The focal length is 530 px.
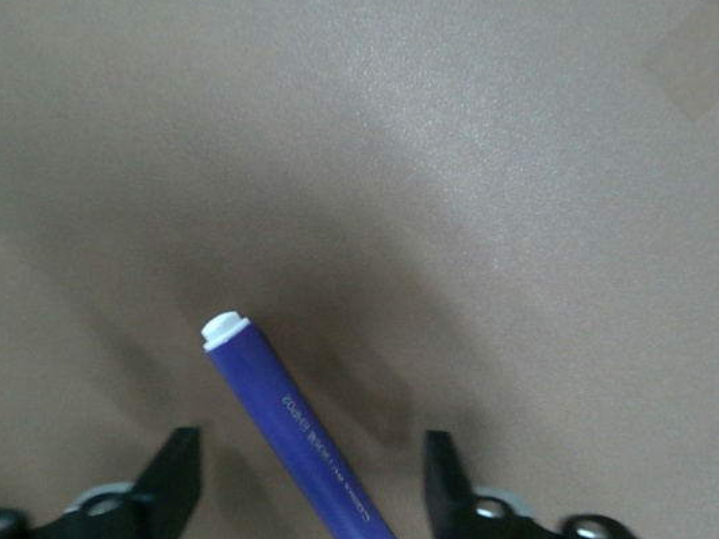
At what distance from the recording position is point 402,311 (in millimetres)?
152

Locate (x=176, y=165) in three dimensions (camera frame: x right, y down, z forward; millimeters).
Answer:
(-52, -29, 145)

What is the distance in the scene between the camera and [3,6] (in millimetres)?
138

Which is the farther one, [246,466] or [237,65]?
[246,466]

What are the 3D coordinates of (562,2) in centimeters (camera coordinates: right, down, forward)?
(5.4, -7.1, 13.7)

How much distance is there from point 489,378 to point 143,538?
98 mm

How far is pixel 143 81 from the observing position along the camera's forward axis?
0.141 m

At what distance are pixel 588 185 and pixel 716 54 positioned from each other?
0.153 ft

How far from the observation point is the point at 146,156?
145 millimetres

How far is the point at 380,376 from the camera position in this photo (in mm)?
155

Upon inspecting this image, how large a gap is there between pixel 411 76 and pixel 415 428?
10.1 cm

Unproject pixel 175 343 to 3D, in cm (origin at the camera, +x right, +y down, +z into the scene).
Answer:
(-5.5, 2.2, 15.4)

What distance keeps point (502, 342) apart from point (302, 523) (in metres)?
0.083

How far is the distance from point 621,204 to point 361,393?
3.58 inches

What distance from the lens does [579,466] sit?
0.523ft

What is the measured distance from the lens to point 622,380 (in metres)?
0.155

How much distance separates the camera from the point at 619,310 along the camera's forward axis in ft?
0.496

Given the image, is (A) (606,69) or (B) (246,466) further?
(B) (246,466)

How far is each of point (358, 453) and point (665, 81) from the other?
0.136 meters

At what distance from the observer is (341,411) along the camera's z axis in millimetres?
158
